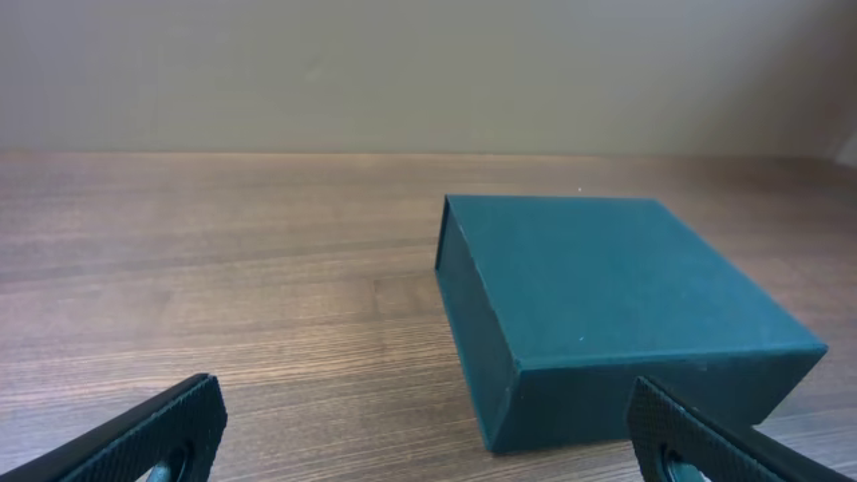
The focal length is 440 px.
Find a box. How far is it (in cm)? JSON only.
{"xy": [596, 299], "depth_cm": 26.9}
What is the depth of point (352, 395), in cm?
28.7
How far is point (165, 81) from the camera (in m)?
0.516
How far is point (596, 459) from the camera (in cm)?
26.8
